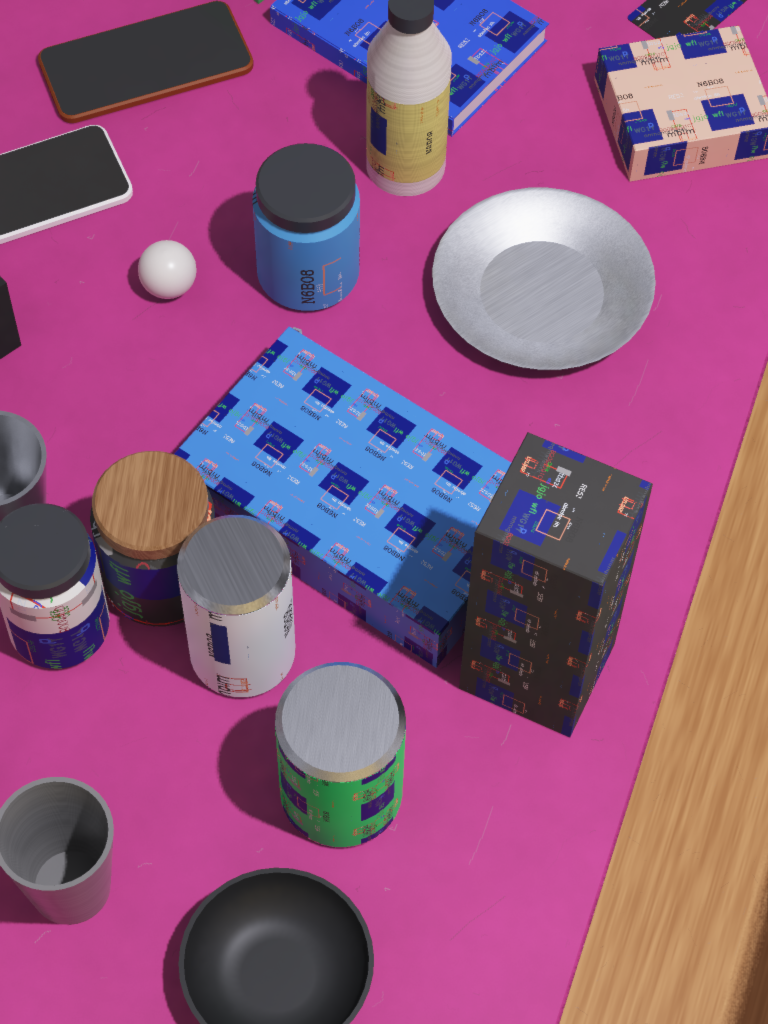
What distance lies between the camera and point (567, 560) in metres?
1.168

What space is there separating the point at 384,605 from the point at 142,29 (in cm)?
52.4

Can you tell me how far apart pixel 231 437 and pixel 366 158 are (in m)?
0.272

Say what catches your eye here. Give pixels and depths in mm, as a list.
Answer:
- jar (51, 586): 1265 mm

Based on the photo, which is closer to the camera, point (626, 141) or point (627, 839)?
point (626, 141)

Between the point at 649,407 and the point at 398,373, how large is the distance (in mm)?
170

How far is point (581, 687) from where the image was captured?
4.187 ft

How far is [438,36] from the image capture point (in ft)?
4.714

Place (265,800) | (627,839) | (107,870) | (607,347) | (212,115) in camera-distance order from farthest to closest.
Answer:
(627,839) → (212,115) → (607,347) → (265,800) → (107,870)

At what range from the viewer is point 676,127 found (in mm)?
1530

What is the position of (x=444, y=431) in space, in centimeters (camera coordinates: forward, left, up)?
(139.0, -3.9, 5.2)

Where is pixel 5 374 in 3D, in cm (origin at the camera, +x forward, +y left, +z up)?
(146.4, 25.5, 9.3)

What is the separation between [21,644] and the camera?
1.334 metres

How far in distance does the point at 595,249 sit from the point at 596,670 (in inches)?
13.27

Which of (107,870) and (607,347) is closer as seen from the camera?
(107,870)

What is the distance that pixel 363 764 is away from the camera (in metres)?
1.209

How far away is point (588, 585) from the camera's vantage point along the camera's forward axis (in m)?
1.168

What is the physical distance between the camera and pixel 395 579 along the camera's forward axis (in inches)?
52.63
